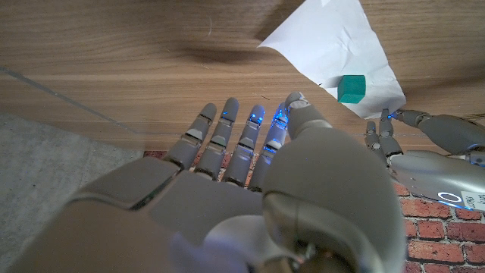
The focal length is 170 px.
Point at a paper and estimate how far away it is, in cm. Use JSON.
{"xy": [333, 45], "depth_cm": 18.5}
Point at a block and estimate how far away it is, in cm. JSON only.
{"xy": [350, 87], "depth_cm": 22.5}
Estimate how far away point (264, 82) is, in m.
0.25
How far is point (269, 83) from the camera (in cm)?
25.3
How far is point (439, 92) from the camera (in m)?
0.26
